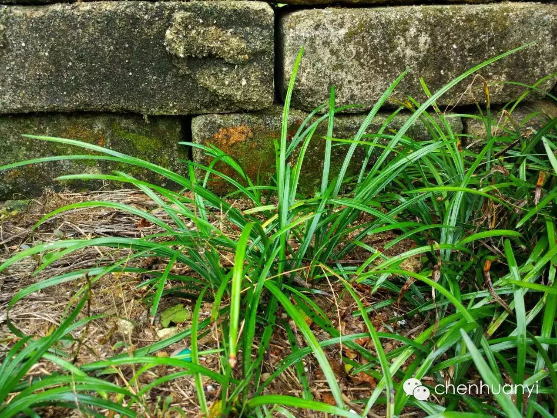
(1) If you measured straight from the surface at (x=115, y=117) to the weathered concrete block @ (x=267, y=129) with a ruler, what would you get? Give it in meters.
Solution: 0.218 m
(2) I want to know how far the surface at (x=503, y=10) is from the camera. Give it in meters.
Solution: 0.827 m
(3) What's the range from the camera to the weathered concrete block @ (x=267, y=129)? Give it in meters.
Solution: 0.855 m
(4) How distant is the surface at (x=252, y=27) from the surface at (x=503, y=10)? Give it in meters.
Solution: 0.354 m
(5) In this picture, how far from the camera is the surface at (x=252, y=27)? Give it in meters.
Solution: 0.794 m
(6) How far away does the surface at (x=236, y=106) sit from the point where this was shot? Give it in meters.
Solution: 0.838 m
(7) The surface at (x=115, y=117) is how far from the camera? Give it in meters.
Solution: 0.846 m
